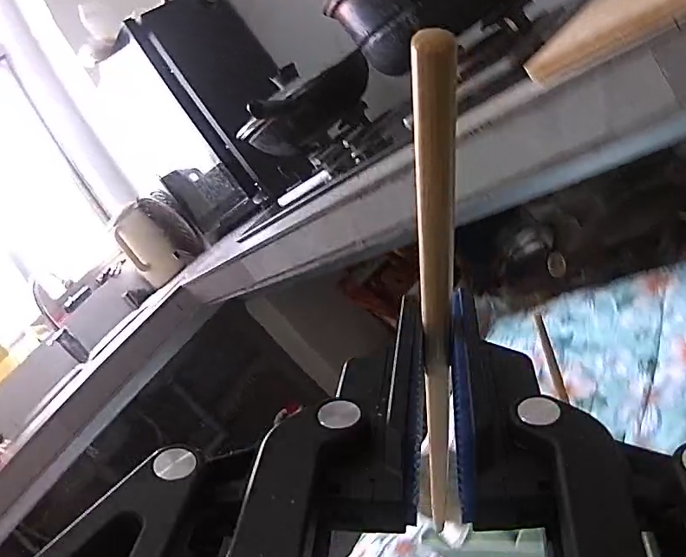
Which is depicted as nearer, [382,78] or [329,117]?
[329,117]

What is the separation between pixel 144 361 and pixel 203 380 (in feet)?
1.22

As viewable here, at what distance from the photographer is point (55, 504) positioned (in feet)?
4.17

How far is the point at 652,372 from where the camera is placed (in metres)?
0.45

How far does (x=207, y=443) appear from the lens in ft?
5.10

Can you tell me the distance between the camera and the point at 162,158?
1.81 meters

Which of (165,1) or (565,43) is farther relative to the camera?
(165,1)

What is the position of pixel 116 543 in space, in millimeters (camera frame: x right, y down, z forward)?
(-36, 42, 70)

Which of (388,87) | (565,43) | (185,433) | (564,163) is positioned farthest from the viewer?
(185,433)

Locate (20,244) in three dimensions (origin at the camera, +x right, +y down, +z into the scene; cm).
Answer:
(-119.9, -6.5, 171.2)

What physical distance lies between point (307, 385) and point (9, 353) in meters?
1.05

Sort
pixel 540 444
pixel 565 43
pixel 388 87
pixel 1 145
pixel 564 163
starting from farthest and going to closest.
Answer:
1. pixel 1 145
2. pixel 388 87
3. pixel 564 163
4. pixel 565 43
5. pixel 540 444

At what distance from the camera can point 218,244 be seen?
1.57 meters

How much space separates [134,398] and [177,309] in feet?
0.83

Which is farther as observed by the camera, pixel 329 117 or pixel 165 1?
pixel 165 1

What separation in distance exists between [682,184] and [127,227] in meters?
1.59

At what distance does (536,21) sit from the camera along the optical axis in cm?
74.0

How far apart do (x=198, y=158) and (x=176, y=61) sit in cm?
60.3

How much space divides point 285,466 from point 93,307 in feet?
6.03

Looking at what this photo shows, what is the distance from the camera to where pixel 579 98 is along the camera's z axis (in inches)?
16.53

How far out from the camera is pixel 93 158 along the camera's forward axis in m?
1.83

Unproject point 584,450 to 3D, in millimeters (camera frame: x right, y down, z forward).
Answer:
(35, 27, 72)

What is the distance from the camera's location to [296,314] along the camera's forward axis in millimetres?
1220
